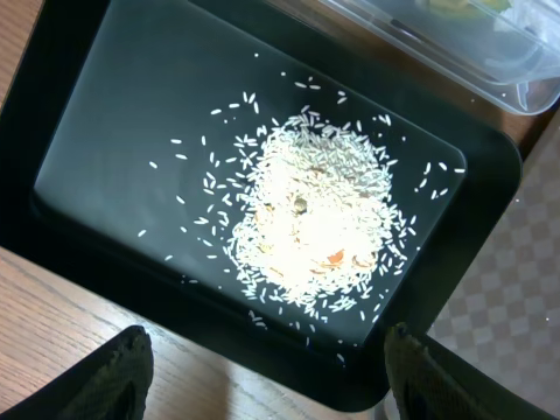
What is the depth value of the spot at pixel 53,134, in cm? ~23.8 centimeters.
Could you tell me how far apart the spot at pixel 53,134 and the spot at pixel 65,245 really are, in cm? ~7.3 centimeters.
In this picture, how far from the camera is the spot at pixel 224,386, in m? ~0.272 meters.
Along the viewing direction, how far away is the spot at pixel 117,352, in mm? ~78 millimeters.
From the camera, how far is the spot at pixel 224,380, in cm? ~27.2 centimeters.
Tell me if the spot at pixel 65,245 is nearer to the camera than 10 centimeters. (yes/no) No.
